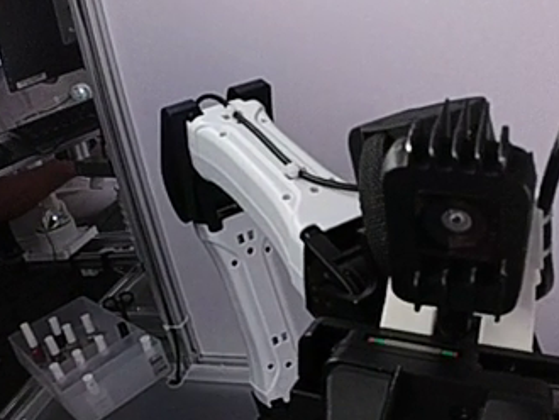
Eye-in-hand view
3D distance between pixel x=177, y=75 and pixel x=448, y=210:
64cm
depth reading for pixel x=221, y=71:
70cm
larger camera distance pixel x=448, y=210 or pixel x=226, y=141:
pixel x=226, y=141
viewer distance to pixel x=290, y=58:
67cm
